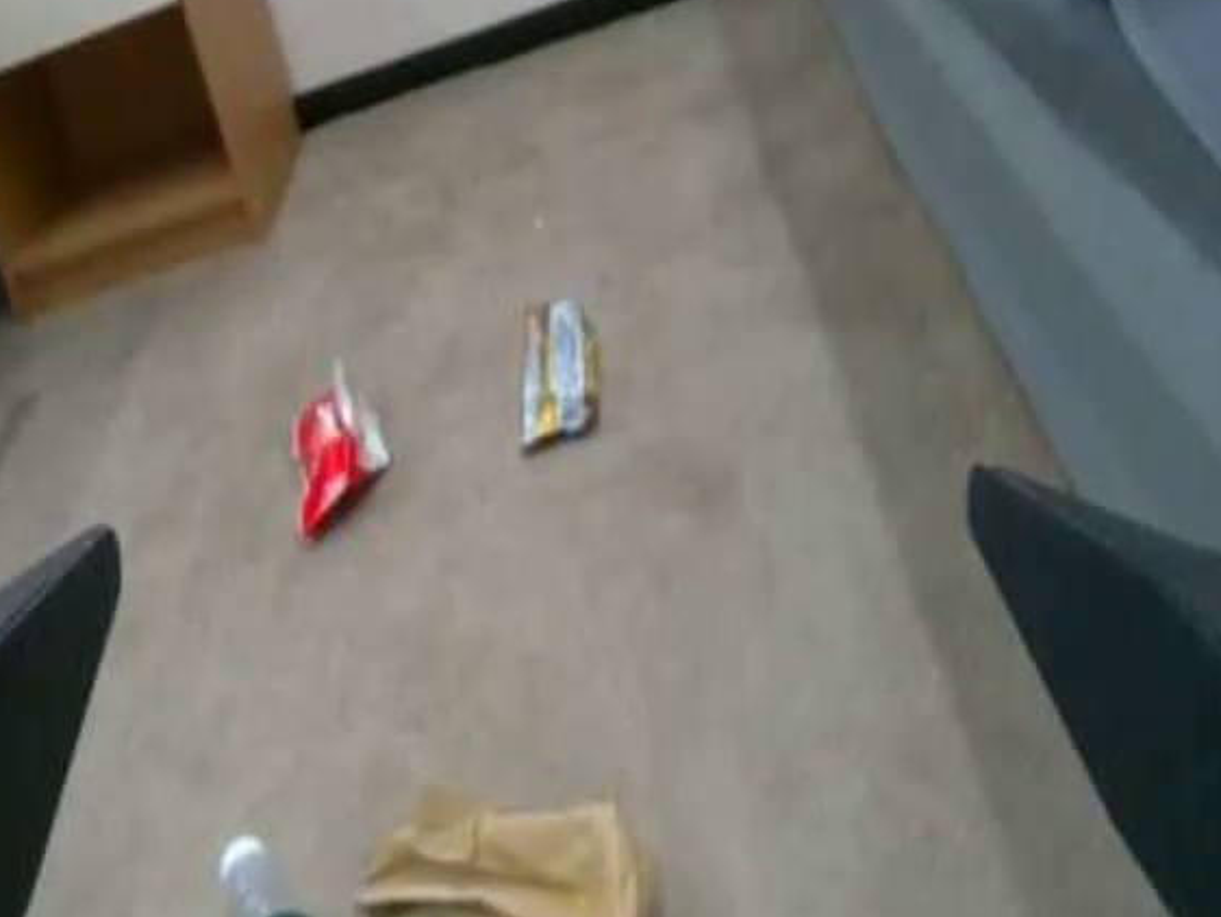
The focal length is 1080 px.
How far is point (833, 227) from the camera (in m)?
1.093
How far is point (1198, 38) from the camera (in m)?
0.481
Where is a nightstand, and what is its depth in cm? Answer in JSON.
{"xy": [83, 3], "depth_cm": 140.4}
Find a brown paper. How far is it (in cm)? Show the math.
Position in the image: (474, 872)
Opposite edges: (386, 839), (646, 912)
Size in pixels = sqrt((646 - 386)^2 + (912 - 839)^2) = 270 px
Actual size: about 16.2 cm
Depth = focal length * actual size / size in pixels = 1080 * 16.2 / 270 = 64.8 cm
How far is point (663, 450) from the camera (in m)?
0.935
